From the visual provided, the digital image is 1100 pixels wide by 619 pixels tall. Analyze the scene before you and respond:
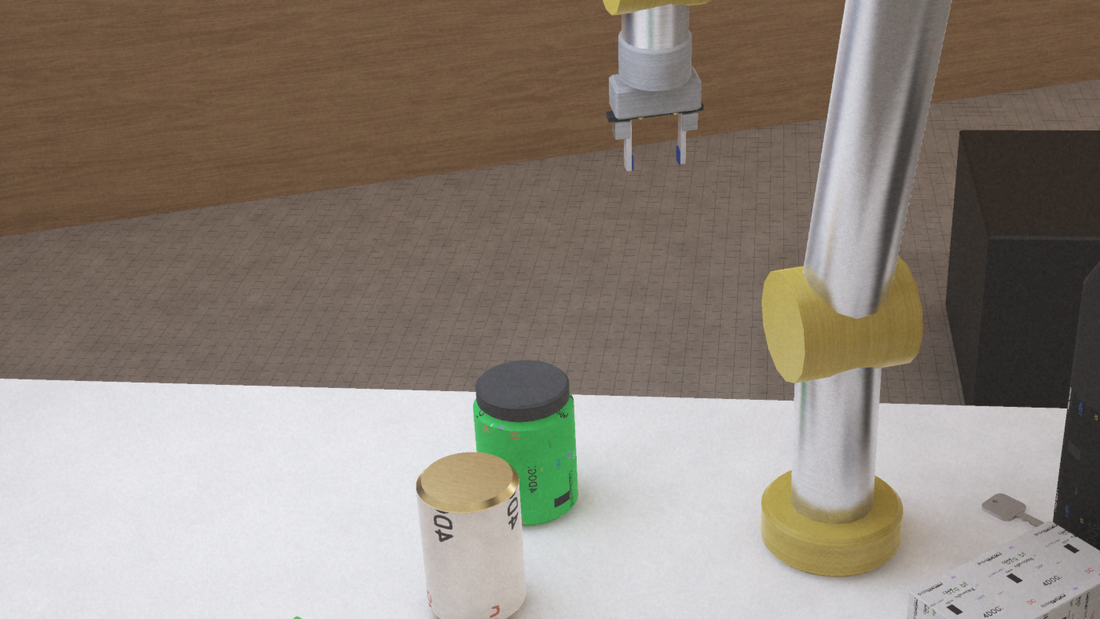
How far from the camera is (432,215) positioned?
10.670ft

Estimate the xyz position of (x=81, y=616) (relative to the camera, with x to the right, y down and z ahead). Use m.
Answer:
(-0.353, 0.231, 1.167)

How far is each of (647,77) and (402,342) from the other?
1418 mm

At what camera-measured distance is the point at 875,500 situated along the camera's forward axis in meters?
1.190

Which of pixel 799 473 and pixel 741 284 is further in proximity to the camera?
pixel 741 284

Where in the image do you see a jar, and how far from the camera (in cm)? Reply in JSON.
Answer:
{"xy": [530, 434], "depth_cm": 119.4}

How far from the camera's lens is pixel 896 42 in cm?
93.1

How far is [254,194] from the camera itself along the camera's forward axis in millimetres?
3360

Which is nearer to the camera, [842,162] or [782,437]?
[842,162]

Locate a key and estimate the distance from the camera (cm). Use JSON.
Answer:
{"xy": [1008, 509], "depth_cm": 122.6}

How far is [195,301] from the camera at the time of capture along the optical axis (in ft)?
9.693

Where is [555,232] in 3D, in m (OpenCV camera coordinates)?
(0.012, -0.157, 3.152)

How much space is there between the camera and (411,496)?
1.286 metres

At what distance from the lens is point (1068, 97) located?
367.9 cm

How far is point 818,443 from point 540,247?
1977 mm

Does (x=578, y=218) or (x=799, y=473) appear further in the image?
(x=578, y=218)

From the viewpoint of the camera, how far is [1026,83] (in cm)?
373.1

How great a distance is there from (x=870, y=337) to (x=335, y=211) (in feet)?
7.625

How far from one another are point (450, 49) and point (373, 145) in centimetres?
26.9
